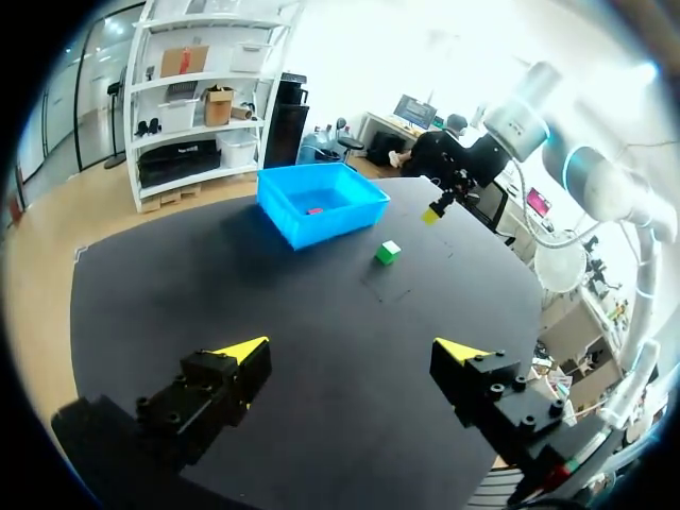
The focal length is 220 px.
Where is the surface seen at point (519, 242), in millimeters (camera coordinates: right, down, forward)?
(2223, -225, 2332)

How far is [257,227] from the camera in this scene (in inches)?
14.75

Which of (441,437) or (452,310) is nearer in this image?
(441,437)

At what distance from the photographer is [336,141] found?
87.24 inches

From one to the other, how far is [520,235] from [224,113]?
336.5 cm

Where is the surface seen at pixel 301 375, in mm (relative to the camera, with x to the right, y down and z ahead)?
(-57, 135, 232)

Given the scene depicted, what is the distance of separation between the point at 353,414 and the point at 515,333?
0.42m

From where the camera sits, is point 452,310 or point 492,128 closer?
point 492,128

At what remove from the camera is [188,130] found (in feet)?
3.32

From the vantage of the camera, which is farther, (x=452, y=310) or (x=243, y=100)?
(x=243, y=100)

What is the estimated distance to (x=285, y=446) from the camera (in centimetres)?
16.6

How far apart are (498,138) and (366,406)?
41.4cm

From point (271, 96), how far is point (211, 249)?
5.307 feet

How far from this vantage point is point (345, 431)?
0.20 m

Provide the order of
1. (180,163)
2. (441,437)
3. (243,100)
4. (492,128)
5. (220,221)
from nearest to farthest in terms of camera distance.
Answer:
(441,437) < (492,128) < (220,221) < (180,163) < (243,100)

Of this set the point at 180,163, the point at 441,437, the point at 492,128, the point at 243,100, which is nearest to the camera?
the point at 441,437

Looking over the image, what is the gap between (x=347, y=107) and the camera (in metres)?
2.21

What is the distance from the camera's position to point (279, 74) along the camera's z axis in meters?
1.18

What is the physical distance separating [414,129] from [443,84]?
3.891 feet

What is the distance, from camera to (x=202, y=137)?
1.40 metres

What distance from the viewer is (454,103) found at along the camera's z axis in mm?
2461

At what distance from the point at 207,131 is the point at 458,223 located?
1606 millimetres

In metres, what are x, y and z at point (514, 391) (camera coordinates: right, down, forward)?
(0.058, 0.046, 0.052)
